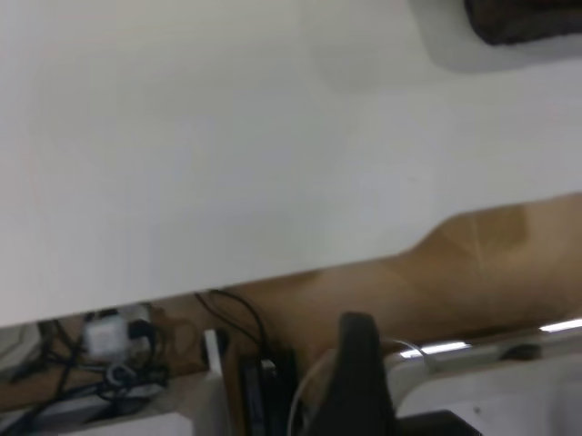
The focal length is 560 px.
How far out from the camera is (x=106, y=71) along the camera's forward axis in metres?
0.47

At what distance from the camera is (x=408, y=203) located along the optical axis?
46.1cm

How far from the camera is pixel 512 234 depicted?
1229 millimetres

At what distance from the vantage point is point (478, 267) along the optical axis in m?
1.22

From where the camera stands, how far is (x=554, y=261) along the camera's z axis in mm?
1226

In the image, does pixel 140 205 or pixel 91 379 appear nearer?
pixel 140 205

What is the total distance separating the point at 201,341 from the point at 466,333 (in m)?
0.58

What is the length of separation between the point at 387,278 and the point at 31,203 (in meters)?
0.89

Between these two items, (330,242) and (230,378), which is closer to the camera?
(330,242)

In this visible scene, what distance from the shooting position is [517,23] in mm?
405

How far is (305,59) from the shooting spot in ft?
1.55

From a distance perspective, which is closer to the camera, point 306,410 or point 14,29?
point 14,29

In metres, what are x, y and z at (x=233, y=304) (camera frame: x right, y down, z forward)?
(-0.143, 0.179, 1.244)

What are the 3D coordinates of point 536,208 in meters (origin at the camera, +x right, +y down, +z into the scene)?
(0.527, -0.036, 1.235)

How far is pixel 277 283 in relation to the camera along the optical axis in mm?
1242

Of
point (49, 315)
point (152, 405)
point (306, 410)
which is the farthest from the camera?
point (306, 410)

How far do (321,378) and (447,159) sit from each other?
85.7 cm

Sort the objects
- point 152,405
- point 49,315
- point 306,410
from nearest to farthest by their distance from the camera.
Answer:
point 49,315 → point 152,405 → point 306,410

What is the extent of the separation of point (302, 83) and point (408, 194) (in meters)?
0.13

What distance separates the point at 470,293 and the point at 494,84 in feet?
2.72

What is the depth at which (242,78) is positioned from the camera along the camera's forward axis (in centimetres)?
47.1

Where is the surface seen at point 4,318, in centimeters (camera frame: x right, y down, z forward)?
(-23.6, 7.6, 45.3)

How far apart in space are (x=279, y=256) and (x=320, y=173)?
0.08 m
